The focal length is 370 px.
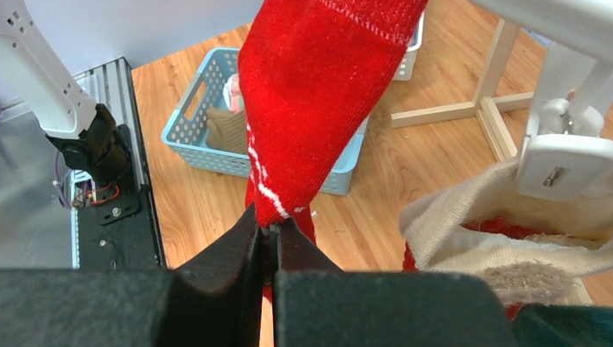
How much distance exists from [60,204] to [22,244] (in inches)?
3.23

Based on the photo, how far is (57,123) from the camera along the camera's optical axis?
1.542 ft

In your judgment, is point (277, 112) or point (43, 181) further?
point (43, 181)

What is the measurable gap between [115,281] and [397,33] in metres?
0.084

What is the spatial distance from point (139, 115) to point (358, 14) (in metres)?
0.696

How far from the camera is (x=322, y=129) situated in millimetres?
105

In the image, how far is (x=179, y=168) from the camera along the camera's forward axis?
62.0 cm

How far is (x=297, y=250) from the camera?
92 mm

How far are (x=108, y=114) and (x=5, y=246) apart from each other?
0.949 feet

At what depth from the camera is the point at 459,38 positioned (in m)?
0.684

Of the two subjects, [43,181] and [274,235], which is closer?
[274,235]

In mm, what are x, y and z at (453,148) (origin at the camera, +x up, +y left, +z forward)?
(38, -219, 570)

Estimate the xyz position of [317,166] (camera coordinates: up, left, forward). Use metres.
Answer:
(0.002, -0.003, 0.107)

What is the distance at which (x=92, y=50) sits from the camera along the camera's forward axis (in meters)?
0.758

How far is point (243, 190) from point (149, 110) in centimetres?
28.4

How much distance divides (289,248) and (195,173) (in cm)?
54.8

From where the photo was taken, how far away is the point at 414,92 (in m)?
0.636

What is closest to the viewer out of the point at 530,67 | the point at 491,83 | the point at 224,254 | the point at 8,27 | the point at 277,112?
the point at 224,254

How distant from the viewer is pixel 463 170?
550 mm

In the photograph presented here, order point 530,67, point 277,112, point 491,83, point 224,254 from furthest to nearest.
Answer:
point 530,67 → point 491,83 → point 277,112 → point 224,254

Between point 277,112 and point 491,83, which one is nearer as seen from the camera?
point 277,112

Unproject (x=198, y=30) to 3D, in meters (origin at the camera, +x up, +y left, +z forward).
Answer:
(0.319, 0.241, 0.810)

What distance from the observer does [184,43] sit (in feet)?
2.702
